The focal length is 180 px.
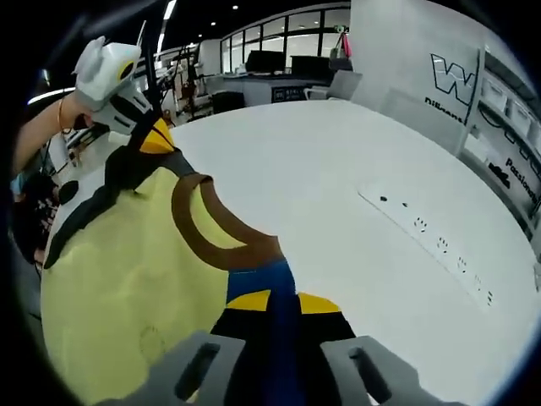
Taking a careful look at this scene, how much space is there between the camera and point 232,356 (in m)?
0.05

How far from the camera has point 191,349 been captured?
0.151 feet

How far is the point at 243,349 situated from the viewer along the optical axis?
0.174ft

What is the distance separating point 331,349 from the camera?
51 mm
